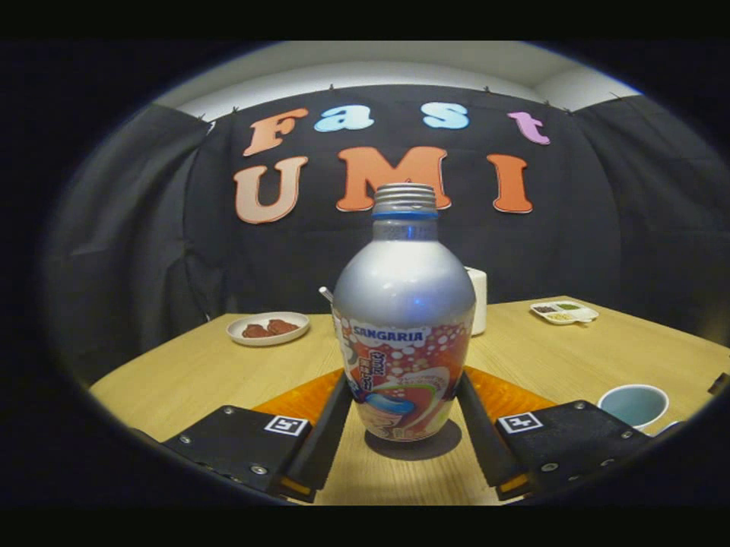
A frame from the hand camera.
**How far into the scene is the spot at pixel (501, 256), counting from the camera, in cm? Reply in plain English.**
65.2 centimetres, roughly.

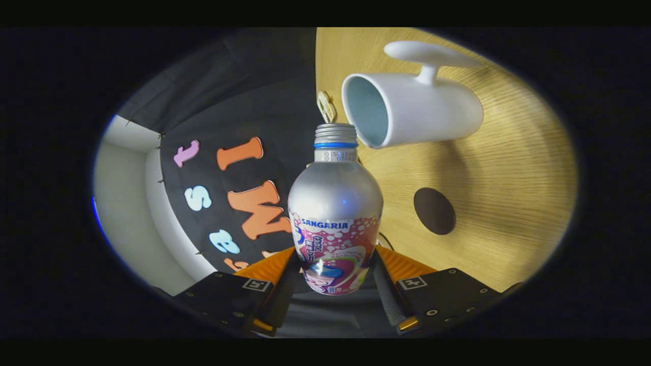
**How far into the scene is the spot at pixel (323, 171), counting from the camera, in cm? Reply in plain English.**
9.7 centimetres, roughly.

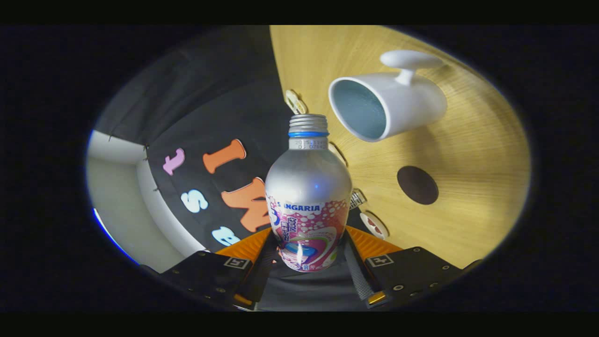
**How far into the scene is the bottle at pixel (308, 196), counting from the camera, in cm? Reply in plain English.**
9.1 centimetres, roughly.

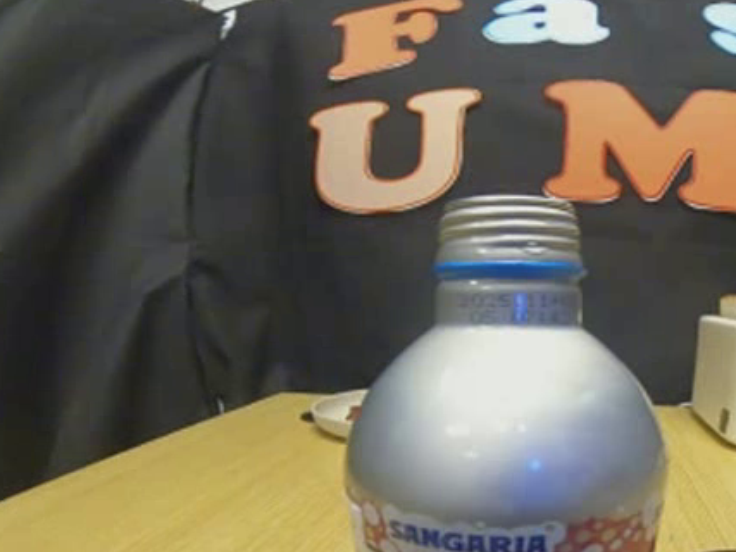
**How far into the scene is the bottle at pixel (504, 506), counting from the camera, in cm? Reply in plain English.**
8.5 centimetres, roughly.

